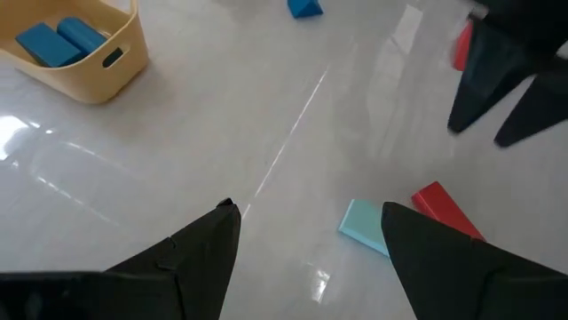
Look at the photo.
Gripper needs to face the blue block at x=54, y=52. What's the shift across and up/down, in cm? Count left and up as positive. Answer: [+22.4, +6.1]
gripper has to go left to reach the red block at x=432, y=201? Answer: No.
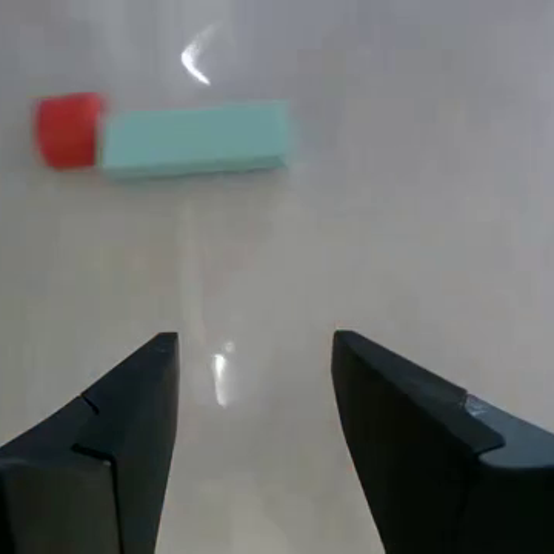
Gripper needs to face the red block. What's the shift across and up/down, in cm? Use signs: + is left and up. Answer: [+8.6, +4.3]
